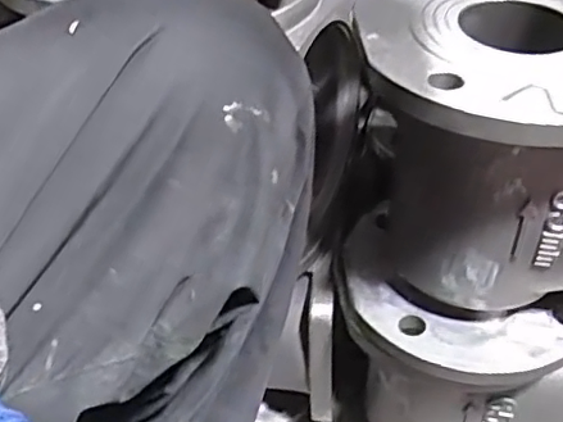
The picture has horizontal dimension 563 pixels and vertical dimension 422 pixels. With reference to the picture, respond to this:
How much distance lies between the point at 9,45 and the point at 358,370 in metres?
0.378

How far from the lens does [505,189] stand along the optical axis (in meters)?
0.379

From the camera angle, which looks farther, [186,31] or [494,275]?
[494,275]

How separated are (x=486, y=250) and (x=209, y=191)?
19.7cm

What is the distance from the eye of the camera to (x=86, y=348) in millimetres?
279

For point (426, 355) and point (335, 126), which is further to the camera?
point (335, 126)

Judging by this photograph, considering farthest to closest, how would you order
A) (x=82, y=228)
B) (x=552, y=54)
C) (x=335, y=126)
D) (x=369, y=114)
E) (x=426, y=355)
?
(x=369, y=114)
(x=335, y=126)
(x=426, y=355)
(x=552, y=54)
(x=82, y=228)

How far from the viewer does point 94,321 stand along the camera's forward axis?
0.911ft

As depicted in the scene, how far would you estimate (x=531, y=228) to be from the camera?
15.42 inches

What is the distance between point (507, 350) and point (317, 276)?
0.152 meters

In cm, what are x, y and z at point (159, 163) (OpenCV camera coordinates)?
(-4.5, -1.8, 27.3)

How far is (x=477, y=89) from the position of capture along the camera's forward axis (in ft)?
1.112

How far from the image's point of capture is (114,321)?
27.9cm

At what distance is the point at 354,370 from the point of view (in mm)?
572

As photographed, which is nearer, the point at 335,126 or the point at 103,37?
the point at 103,37

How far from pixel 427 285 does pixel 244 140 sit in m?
0.218

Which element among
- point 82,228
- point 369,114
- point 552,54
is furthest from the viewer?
point 369,114

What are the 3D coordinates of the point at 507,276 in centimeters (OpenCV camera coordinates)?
(13.2, 3.8, 42.0)

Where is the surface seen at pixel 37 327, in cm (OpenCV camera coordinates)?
(-8.9, 4.3, 27.2)

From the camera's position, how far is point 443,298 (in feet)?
1.474

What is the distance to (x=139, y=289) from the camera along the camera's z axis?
0.280 meters

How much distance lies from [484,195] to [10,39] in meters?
0.244

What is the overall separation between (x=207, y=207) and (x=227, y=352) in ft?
0.343
